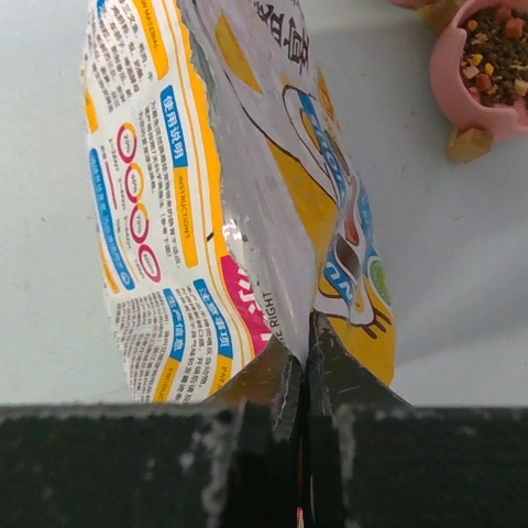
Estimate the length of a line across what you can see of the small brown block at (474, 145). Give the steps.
True span ≈ 3.9 cm
Opposite edges: (448, 145), (491, 145)
Apparent span = 491 - 448 = 43 px
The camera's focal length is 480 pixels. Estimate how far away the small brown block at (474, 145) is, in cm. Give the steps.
Distance from the camera = focal length * true span / apparent span = 480 * 3.9 / 43 = 43.5 cm
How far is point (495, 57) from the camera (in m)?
0.415
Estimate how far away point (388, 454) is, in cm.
3.2
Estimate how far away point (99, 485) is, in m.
0.031
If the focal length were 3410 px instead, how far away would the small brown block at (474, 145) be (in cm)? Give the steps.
Distance from the camera = focal length * true span / apparent span = 3410 * 3.9 / 43 = 309.3 cm
